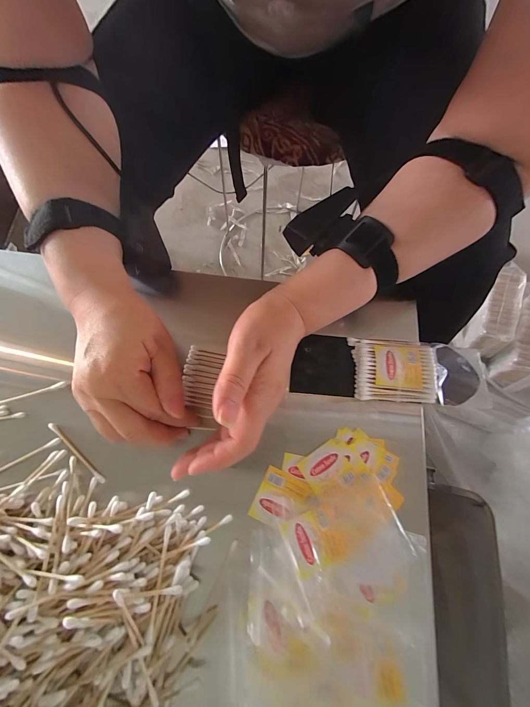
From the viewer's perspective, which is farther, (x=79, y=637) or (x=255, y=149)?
(x=255, y=149)

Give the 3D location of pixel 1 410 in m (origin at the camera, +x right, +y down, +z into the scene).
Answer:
(-0.234, 0.051, 0.257)

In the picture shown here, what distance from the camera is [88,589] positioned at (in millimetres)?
197

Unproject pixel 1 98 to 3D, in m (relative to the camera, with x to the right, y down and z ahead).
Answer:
(-0.214, -0.206, 0.234)

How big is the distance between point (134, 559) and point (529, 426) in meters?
0.783

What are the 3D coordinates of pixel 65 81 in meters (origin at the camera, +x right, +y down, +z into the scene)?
(-0.172, -0.234, 0.249)

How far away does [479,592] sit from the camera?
486mm

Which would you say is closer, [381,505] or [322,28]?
[381,505]

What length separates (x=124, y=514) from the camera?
0.751 feet

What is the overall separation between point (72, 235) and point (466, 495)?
0.725 metres

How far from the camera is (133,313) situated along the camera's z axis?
8.88 inches

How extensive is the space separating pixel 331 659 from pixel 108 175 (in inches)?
17.09

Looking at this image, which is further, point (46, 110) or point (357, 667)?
point (46, 110)

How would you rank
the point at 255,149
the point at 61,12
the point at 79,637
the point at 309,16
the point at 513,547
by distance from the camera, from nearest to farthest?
the point at 79,637 < the point at 61,12 < the point at 309,16 < the point at 255,149 < the point at 513,547

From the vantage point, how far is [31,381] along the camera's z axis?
1490 mm

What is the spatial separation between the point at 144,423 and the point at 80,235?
0.160 metres

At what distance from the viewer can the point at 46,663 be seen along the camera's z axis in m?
0.186

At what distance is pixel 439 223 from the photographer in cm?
22.6

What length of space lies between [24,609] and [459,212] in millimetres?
416

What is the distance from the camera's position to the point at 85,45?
0.252 metres

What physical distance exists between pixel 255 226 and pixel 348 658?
35.75 inches

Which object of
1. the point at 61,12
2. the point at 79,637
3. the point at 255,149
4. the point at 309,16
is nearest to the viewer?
the point at 79,637

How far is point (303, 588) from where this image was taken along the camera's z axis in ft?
0.702
